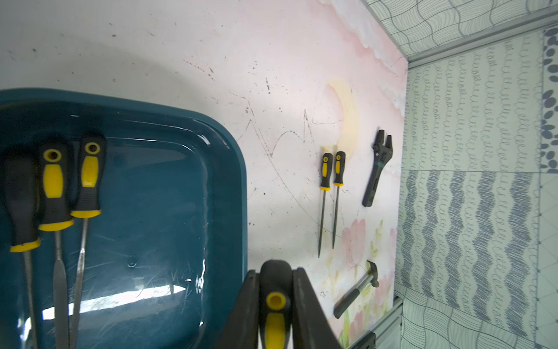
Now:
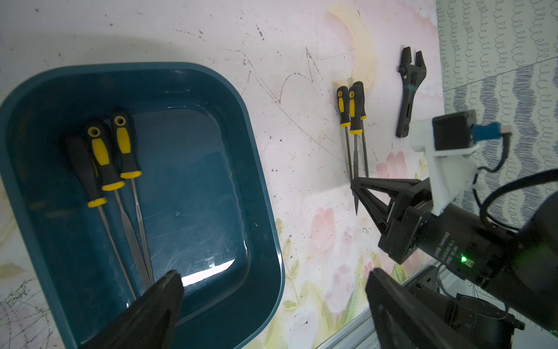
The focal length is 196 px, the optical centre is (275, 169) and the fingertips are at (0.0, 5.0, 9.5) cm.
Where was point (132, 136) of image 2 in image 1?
[102, 166]
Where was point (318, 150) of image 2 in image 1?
[296, 209]
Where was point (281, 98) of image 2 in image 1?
[273, 152]
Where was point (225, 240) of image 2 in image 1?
[182, 300]
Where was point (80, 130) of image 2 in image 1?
[33, 151]
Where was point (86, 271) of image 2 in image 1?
out of view
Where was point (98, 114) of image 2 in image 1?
[63, 132]
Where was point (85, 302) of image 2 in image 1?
out of view
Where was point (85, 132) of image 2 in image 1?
[39, 155]
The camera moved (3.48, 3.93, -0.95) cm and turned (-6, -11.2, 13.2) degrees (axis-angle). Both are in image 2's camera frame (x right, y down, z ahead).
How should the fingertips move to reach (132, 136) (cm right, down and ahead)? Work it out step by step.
Match in image 1: (102, 166)
Lens distortion: small
Corrected for the turn = (102, 166) rotated by (6, 11.2, -13.2) degrees = (162, 178)
Disparity in y = 178 - 136 = 42 px
Pixels from centre = 178 - 169 = 9 px
Depth = (focal length × move down - pixels from centre × move ahead) / disparity = (196 × 3.93 - 9 × (-0.95)) / 42 = (770.28 - (-8.55)) / 42 = 778.83 / 42 = 18.5 cm
Right of the camera ≈ -13.4 cm
Down from the camera ≈ -3.0 cm
Offset = (right, down, depth) - fingertips = (-13.4, -3.0, 18.5) - (0.0, 5.0, 9.5) = (-13.4, -8.0, 9.0) cm
If I closed now, would that point be between the fingertips? no
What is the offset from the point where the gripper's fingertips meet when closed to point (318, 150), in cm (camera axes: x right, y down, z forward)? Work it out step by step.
Match in image 1: (296, 209)
Lens distortion: small, but non-square pixels can throw off triangulation
Depth by eye ≈ 31.7 cm
Right of the camera ≈ 7.0 cm
Down from the camera ≈ -2.9 cm
Offset = (right, down, depth) - fingertips = (7.0, -2.9, 31.7) - (0.0, 5.0, 9.5) = (7.0, -7.9, 22.2) cm
If I closed now, would that point be between the fingertips? no
